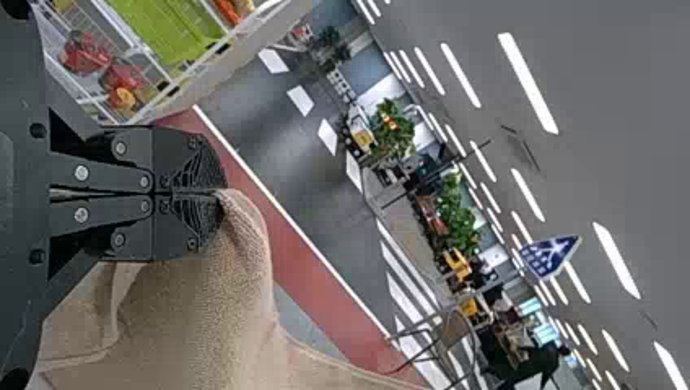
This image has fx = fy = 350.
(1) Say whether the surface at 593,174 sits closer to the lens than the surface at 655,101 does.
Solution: no
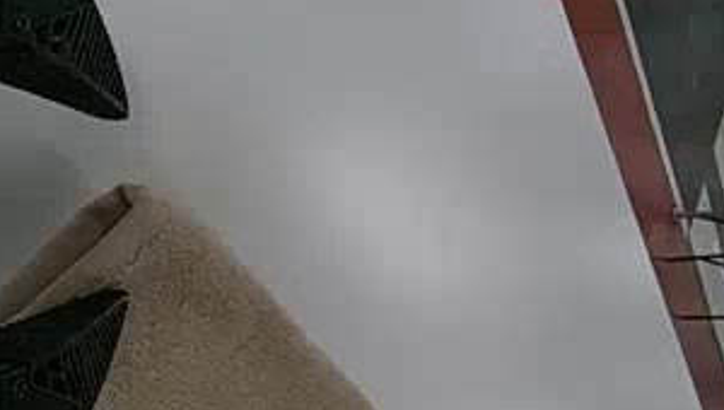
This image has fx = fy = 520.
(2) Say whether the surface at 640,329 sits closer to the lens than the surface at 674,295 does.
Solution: yes
